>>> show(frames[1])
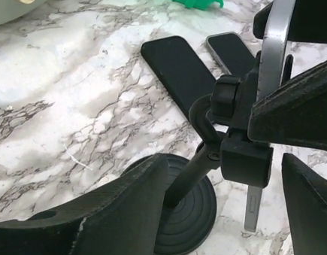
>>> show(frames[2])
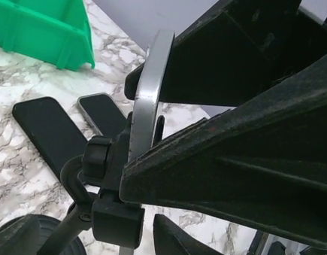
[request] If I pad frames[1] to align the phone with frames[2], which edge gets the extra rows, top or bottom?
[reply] top
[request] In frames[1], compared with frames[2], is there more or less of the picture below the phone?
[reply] more
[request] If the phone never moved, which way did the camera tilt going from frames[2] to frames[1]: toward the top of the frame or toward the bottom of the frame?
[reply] toward the bottom of the frame
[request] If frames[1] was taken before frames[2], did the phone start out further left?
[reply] no
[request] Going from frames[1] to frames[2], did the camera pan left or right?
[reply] right
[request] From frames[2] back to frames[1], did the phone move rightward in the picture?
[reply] yes
